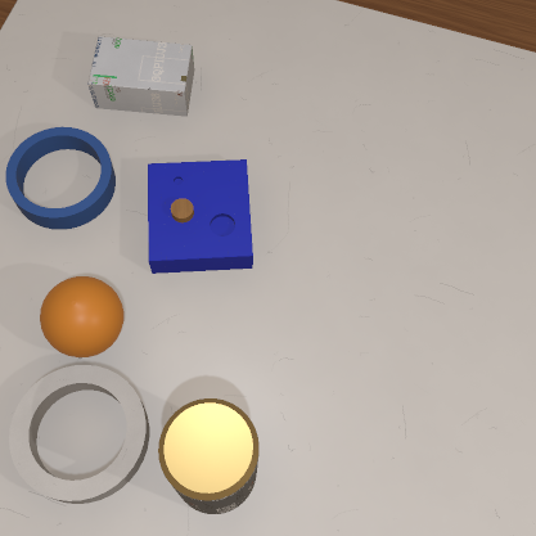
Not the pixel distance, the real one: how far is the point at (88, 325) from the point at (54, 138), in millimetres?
around 207 millimetres

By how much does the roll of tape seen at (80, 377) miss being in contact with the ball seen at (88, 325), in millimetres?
around 6 millimetres

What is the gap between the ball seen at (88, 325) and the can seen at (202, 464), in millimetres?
around 96 millimetres

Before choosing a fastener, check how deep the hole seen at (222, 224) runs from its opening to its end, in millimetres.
around 5 millimetres

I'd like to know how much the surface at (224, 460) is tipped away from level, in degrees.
around 0 deg

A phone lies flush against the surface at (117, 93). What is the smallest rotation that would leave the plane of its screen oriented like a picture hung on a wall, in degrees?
around 1 deg

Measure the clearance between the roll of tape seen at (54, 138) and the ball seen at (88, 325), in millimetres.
around 67 millimetres

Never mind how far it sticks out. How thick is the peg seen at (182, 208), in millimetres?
around 20 millimetres

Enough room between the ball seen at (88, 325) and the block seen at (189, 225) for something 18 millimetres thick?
yes

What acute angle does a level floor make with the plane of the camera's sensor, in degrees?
around 23 deg

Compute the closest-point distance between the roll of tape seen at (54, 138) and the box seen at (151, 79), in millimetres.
around 40 millimetres

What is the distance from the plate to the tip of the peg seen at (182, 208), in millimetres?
around 8 millimetres

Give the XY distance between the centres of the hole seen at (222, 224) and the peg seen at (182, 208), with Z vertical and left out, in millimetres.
around 37 millimetres

